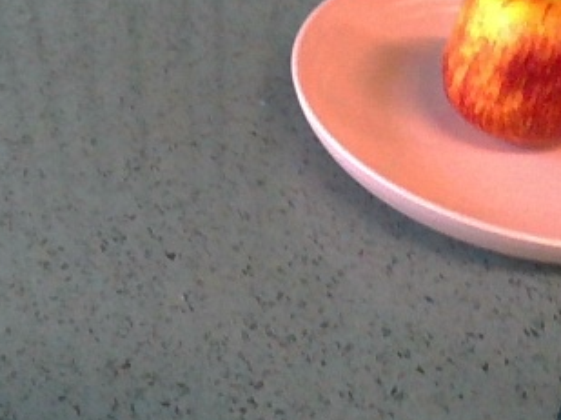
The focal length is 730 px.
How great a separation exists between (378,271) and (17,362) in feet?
0.416

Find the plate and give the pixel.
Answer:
(391,160)

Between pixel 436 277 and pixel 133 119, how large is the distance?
148 mm

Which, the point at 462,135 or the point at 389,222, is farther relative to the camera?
the point at 462,135

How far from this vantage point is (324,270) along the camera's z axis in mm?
258

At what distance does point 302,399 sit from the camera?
0.720ft

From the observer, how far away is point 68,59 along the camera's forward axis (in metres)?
0.357

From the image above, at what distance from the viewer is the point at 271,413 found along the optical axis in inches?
8.47

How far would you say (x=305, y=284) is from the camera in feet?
0.832

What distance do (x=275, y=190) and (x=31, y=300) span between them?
0.340 ft

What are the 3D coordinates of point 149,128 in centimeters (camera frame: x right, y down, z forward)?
(-5.8, -3.6, 31.6)

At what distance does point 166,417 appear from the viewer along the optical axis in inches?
8.32

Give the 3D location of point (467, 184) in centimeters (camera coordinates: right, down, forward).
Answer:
(7.0, -0.9, 29.1)

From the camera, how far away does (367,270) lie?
0.259 m

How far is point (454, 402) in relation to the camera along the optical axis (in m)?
0.222

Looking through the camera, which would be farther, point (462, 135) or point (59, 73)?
point (59, 73)

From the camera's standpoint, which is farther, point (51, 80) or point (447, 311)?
point (51, 80)

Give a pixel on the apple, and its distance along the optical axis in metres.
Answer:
(551, 42), 0.265 metres
